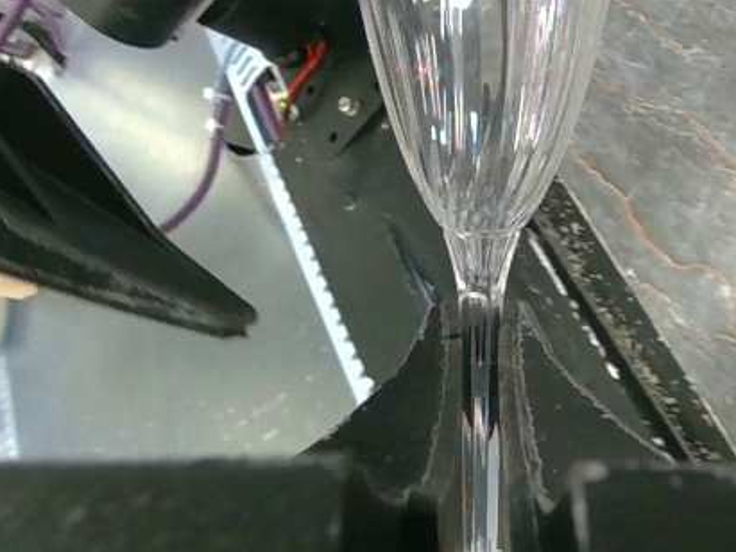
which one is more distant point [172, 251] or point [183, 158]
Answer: Point [183, 158].
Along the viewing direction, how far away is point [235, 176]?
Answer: 50.8 cm.
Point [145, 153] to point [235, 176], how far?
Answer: 12.2 cm.
